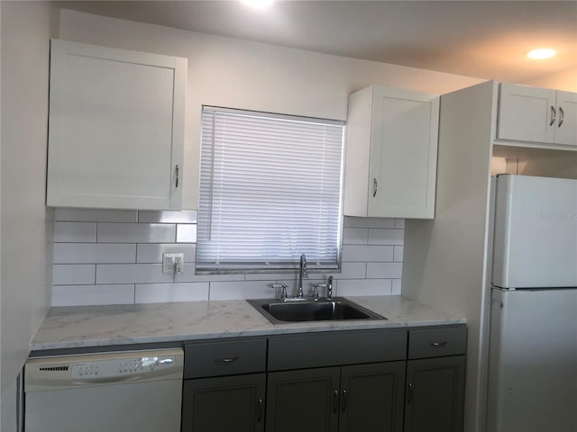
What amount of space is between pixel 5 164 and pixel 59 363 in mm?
905

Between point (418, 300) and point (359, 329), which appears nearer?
point (359, 329)

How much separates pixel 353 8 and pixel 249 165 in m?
1.03

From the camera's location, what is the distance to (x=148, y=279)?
252cm

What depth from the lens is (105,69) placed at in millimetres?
2094

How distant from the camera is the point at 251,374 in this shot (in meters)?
2.10

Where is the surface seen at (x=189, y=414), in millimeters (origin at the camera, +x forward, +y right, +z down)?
(2010, -429, 863)

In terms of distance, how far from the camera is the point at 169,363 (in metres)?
1.96

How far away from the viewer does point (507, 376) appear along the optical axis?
7.67 ft

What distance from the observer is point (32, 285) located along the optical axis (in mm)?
1775

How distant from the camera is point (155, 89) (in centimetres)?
217

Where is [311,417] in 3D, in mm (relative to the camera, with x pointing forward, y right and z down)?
(2201, 109, 958)

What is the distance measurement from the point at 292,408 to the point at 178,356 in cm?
60

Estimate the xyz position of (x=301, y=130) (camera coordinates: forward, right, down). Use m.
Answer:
(2.80, 0.08, -0.52)

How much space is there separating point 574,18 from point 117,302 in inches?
103

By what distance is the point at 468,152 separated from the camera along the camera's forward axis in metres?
2.46

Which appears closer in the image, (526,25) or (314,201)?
(526,25)

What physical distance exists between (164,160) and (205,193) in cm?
47

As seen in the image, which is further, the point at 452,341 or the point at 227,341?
the point at 452,341

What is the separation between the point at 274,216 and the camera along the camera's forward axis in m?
2.78

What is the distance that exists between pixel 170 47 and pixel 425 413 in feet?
7.74
